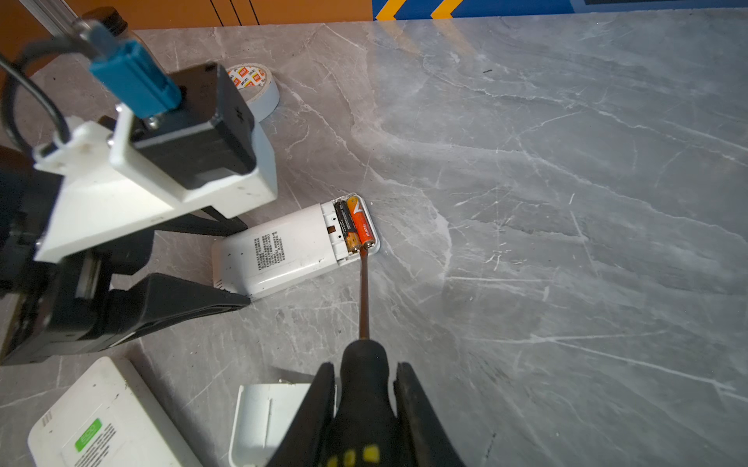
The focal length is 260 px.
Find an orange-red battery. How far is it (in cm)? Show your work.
Position in the image: (354, 201)
Endpoints: (351, 196), (370, 247)
Apparent span = √((370 - 351)² + (247 - 196)²) = 54 px
Actual span ≈ 4.4 cm
Distance = focal length · actual span / apparent span = 260 · 4.4 / 54 = 21.2 cm
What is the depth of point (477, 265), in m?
0.19
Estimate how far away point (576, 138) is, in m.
0.24
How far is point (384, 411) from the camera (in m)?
0.07
